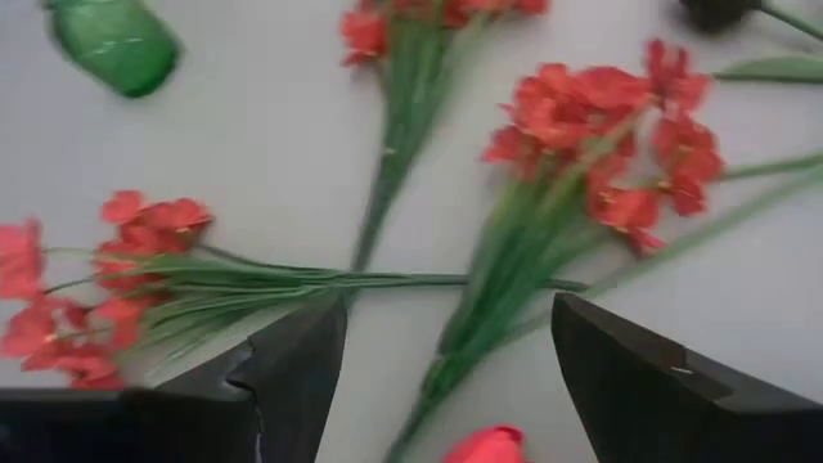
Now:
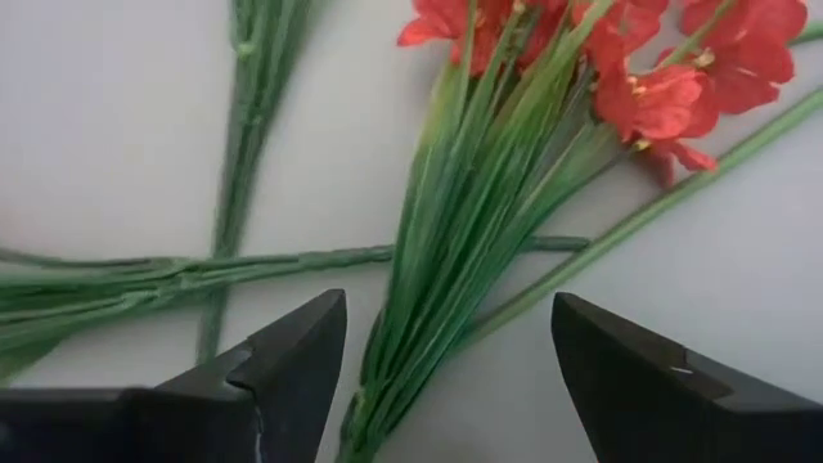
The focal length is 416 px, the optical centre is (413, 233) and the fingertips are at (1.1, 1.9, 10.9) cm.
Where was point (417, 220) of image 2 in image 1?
[481, 260]
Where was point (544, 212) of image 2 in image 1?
[558, 265]
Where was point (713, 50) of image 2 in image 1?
[667, 180]
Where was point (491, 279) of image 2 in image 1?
[524, 299]
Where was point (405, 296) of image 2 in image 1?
[471, 300]
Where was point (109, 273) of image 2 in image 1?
[294, 273]
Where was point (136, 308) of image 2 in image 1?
[308, 294]
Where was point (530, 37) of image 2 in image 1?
[555, 165]
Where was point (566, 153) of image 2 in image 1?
[574, 230]
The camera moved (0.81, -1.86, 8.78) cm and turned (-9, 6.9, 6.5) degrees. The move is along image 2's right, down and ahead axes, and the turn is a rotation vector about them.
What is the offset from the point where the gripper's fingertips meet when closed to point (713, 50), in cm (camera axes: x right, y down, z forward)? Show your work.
Same point in image 1: (667, 180)
Lens distortion: small
Without the rotation = (667, 180) rotated by (9, -6.9, -6.5) degrees = (600, 92)
Parallax in x = 600 - 713 = -113 px
Pixels from centre = 600 - 413 = 187 px
Depth = (focal length · move right - pixels from centre · move ahead) / parallax = (416 · 0.81 - 187 · 8.78) / (-113) = (336.96 - 1641.86) / (-113) = -1304.9 / (-113) = 11.5 cm
Right of the camera = (x - centre x) · depth / focal length = (713 - 413) · 11.5 / 416 = 8.3 cm
Down from the camera = (y - centre y) · depth / focal length = (50 - 233) · 11.5 / 416 = -5.1 cm
Offset = (right, down, depth) - fingertips = (8.3, -5.1, 11.5) - (1.1, 1.9, 10.9) = (7.2, -7.0, 0.6) cm
If I closed now, would that point be between the fingertips? no
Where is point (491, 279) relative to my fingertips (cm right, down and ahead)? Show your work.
Same point in image 1: (524, 299)
Lens distortion: small
Without the rotation = (524, 299) rotated by (9, -6.9, -6.5) degrees = (474, 223)
Parallax in y = 223 - 279 = -56 px
Pixels from centre = 223 - 233 = -10 px
Depth = (focal length · move down - pixels from centre · move ahead) / parallax = (416 · (-1.86) - (-10) · 8.78) / (-56) = (-773.76 - (-87.8)) / (-56) = -685.96 / (-56) = 12.2 cm
Right of the camera = (x - centre x) · depth / focal length = (491 - 413) · 12.2 / 416 = 2.3 cm
Down from the camera = (y - centre y) · depth / focal length = (279 - 233) · 12.2 / 416 = 1.3 cm
Offset = (right, down, depth) - fingertips = (2.3, 1.3, 12.2) - (1.1, 1.9, 10.9) = (1.2, -0.6, 1.3) cm
If I closed now, would that point be between the fingertips? maybe
